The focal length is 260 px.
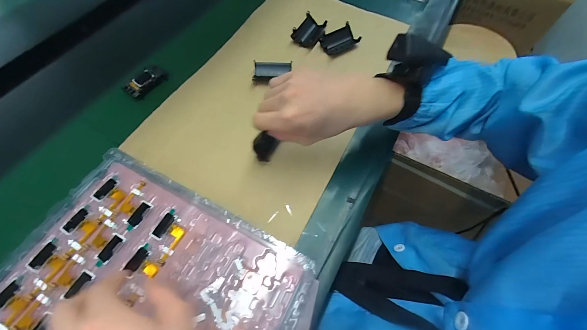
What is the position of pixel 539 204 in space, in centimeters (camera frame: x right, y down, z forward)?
(25.3, 4.1, 26.4)

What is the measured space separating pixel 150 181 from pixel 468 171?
0.71 meters

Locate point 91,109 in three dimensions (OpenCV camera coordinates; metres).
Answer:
(-0.390, -0.107, 0.497)

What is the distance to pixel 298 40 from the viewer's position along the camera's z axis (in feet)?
1.68

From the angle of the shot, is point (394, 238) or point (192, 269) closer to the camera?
point (192, 269)

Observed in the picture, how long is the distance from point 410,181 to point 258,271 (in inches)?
20.42

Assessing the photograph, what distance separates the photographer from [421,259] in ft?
1.47

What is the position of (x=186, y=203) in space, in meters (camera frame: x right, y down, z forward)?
(-0.132, 0.048, 0.319)

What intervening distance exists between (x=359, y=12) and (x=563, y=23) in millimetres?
1032

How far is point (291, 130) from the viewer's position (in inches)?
11.30

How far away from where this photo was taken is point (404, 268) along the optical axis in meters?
0.45

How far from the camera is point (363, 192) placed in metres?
0.38

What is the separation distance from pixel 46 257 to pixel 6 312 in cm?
5.6

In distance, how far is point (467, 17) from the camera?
1171mm

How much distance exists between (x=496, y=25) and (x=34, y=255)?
1535 millimetres

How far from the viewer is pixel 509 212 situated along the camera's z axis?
296 mm

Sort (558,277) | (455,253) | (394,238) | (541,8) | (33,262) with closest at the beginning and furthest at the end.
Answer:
(558,277) → (33,262) → (455,253) → (394,238) → (541,8)

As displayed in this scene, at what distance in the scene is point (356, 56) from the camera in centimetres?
53.7

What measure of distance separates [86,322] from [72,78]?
71.8cm

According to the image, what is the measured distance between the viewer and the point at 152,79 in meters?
0.46

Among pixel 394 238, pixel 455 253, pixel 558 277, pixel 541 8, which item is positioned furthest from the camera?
pixel 541 8

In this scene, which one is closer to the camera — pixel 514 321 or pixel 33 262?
pixel 514 321

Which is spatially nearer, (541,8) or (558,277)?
(558,277)
